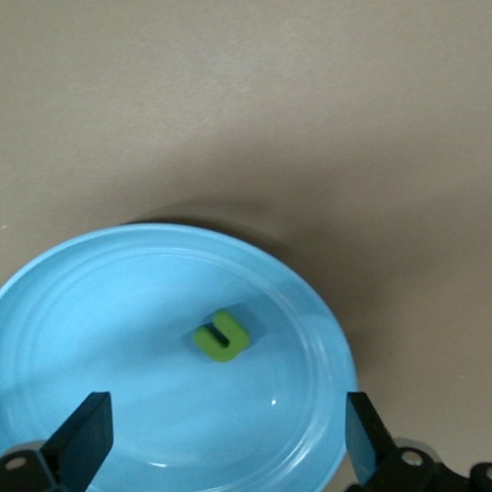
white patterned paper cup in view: false
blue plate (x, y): (47, 338)
